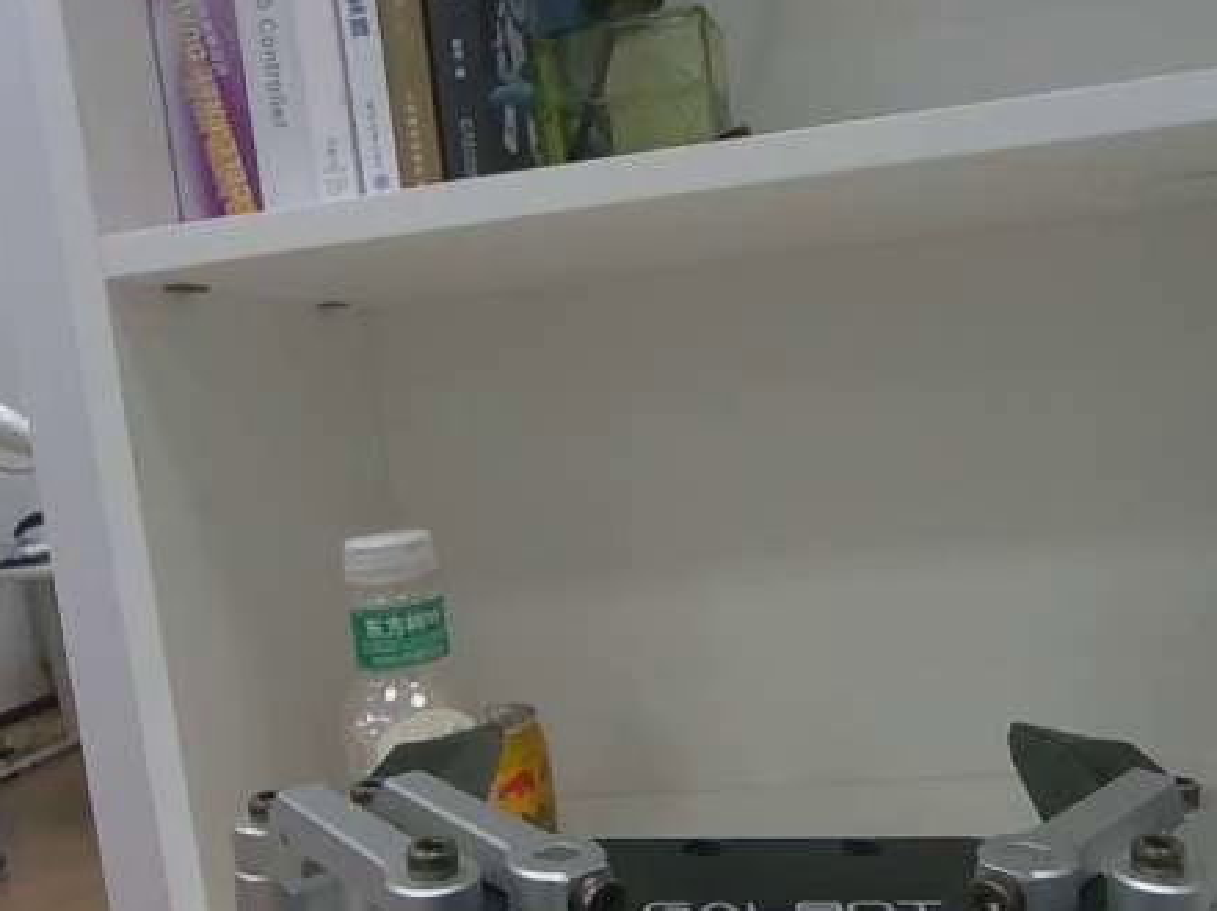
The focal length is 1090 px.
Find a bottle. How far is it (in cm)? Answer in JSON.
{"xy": [627, 81], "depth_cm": 52.8}
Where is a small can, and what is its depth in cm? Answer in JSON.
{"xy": [522, 768], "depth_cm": 55.8}
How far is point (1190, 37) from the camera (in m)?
0.60
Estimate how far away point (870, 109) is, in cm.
62.7
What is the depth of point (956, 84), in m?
0.62
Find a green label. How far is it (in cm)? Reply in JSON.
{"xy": [401, 633], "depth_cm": 47.4}
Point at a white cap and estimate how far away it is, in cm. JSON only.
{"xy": [387, 556], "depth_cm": 47.7}
